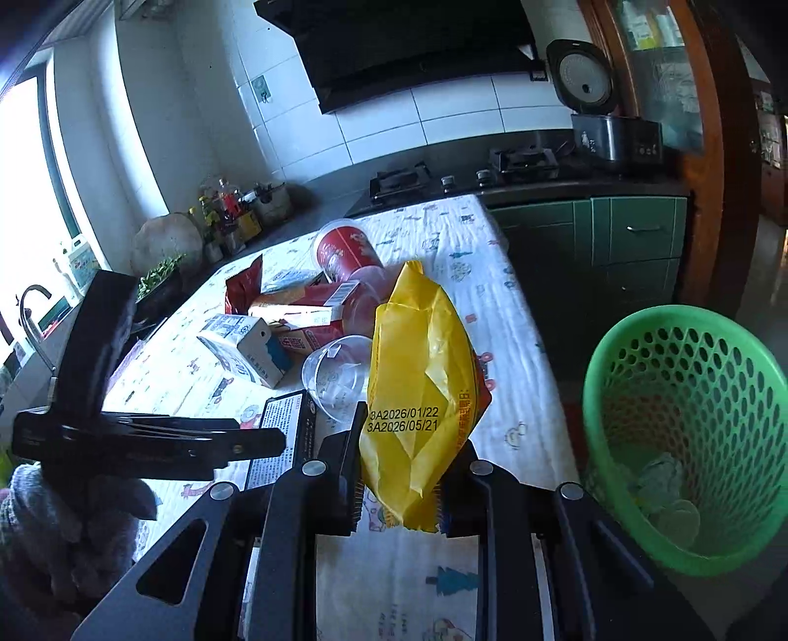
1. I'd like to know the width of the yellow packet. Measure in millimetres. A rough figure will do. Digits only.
39
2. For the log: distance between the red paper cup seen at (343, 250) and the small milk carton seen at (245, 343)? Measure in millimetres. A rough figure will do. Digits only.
164
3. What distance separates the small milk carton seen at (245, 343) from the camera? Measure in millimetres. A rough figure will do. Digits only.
257
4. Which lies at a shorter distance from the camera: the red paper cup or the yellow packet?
yellow packet
